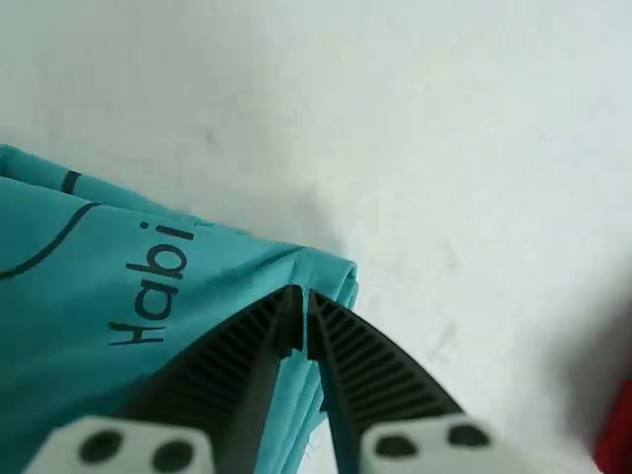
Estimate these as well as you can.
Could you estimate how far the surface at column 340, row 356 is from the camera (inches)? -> The surface at column 340, row 356 sits about 4.0 inches away.
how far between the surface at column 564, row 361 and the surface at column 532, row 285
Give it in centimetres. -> Around 3.6 centimetres.
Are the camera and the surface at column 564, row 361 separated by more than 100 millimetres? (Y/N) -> Y
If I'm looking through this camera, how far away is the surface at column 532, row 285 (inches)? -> 7.0 inches, roughly.
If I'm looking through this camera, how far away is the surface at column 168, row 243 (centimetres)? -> Somewhere near 15.2 centimetres.
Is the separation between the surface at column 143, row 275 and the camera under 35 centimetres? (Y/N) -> Y
